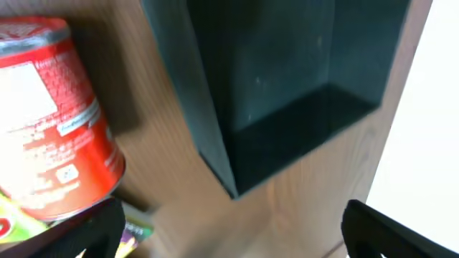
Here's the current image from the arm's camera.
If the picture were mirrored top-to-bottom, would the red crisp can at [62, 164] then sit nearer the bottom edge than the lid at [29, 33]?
No
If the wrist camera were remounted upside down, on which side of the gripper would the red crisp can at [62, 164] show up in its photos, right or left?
Right
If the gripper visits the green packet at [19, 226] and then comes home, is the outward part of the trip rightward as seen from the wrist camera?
No
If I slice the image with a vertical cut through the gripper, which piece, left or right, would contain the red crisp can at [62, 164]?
Left
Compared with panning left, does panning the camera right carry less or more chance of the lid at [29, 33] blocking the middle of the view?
Less
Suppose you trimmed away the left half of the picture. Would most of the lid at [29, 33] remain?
No
